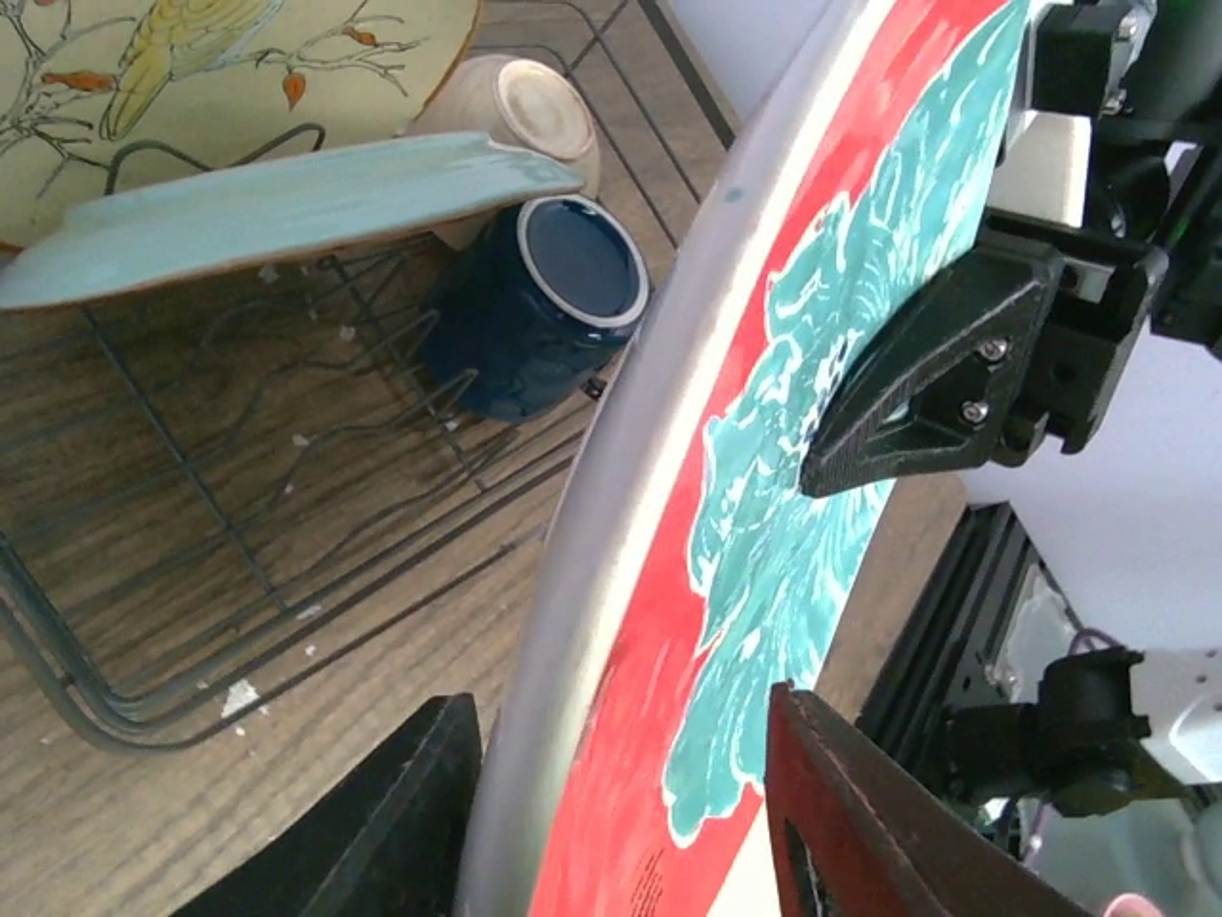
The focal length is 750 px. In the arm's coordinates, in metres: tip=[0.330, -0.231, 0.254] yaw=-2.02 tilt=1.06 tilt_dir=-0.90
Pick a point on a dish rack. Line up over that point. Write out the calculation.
Dish rack: pixel (235, 457)
Going straight down, the gripper lands at: (215, 806)
Gap right in the image: about -0.021 m (measured parallel to the ground, though from here the point appears right of the landing spot)
Gap up in the image: about 0.134 m
Image right, in the arm's axes = (cos(yaw), sin(yaw)) = (cos(-2.02), sin(-2.02)) = (-0.434, -0.901)
Image up, in the arm's axes = (-sin(yaw), cos(yaw)) = (0.901, -0.434)
Move = gap right * image right + gap up * image up = -0.021 * (-0.434, -0.901) + 0.134 * (0.901, -0.434) = (0.130, -0.039) m
Target = tip + move = (0.330, -0.231) + (0.130, -0.039) = (0.460, -0.270) m
Distance to move = sqrt(0.130^2 + (-0.039)^2) = 0.136 m
Lined up before moving (within 0.02 m)? 0.136 >= 0.02, so no
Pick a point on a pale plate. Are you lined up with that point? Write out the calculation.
Pale plate: pixel (319, 201)
Going straight down, the gripper lands at: (215, 806)
Gap right in the image: about -0.037 m (measured parallel to the ground, though from here the point appears right of the landing spot)
Gap up in the image: about 0.134 m
Image right, in the arm's axes = (cos(yaw), sin(yaw)) = (cos(-2.02), sin(-2.02)) = (-0.434, -0.901)
Image up, in the arm's axes = (-sin(yaw), cos(yaw)) = (0.901, -0.434)
Move = gap right * image right + gap up * image up = -0.037 * (-0.434, -0.901) + 0.134 * (0.901, -0.434) = (0.137, -0.025) m
Target = tip + move = (0.330, -0.231) + (0.137, -0.025) = (0.467, -0.256) m
Distance to move = sqrt(0.137^2 + (-0.025)^2) = 0.139 m
Lined up (within 0.02 m)? 0.139 >= 0.02, so no
